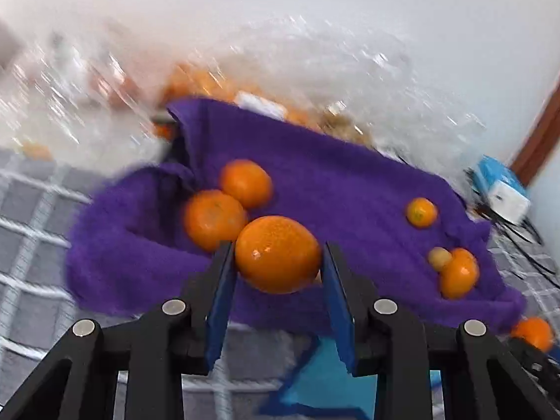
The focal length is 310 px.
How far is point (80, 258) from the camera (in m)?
0.127
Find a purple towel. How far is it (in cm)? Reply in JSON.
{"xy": [332, 175], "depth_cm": 33.3}
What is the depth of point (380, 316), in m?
0.071
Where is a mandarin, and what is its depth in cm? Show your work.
Pixel: (278, 255)
Edges: (235, 255), (322, 255)
Size in the image = 322 - 235 = 87 px
True size ≈ 3.2 cm
Depth = focal length × true size / size in the image = 310 × 3.2 / 87 = 11.4 cm
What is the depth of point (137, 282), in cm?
13.6
